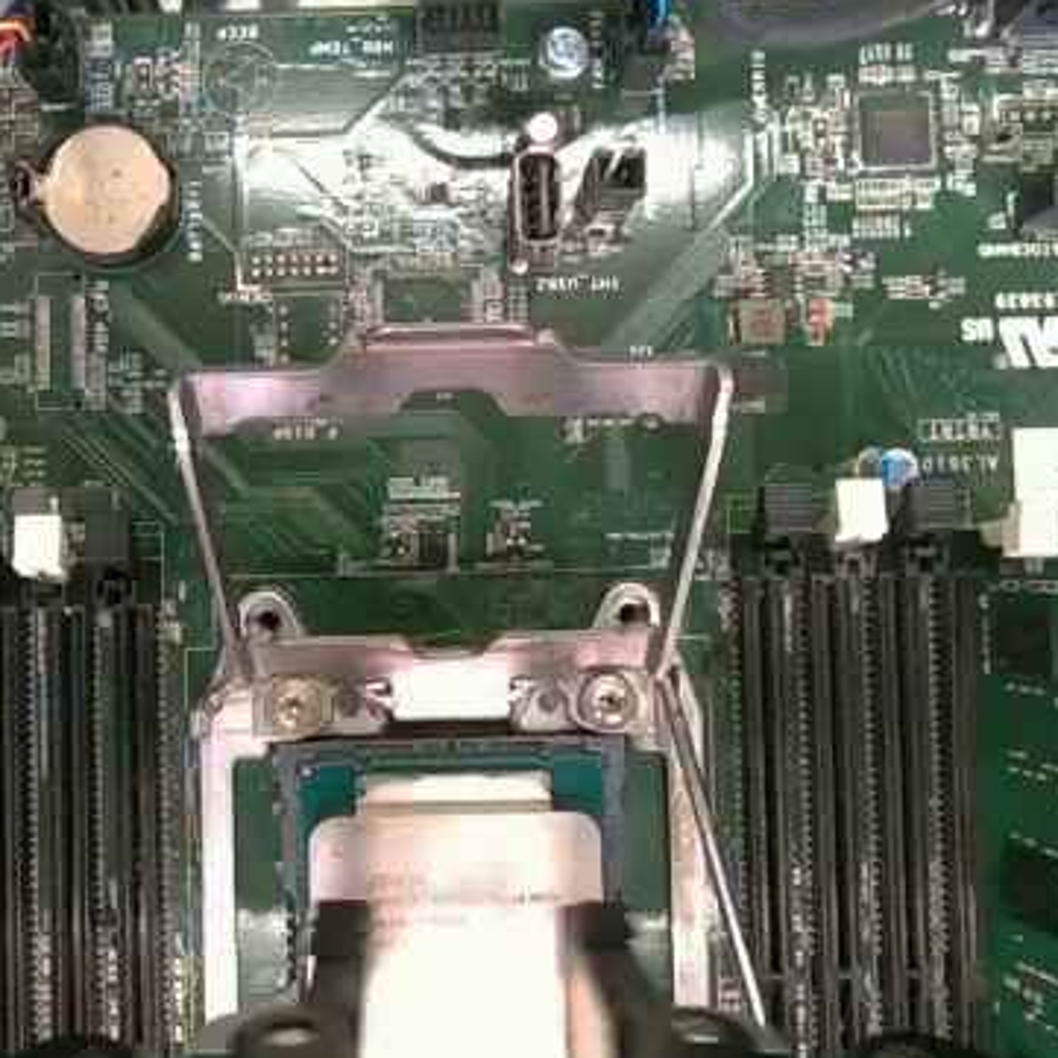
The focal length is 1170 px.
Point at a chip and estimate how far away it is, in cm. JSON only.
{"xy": [892, 121], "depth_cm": 18.0}
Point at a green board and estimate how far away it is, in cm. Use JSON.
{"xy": [854, 230], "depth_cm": 18.0}
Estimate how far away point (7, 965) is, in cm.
17.4
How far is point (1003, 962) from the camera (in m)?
0.16
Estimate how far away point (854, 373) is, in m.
0.18
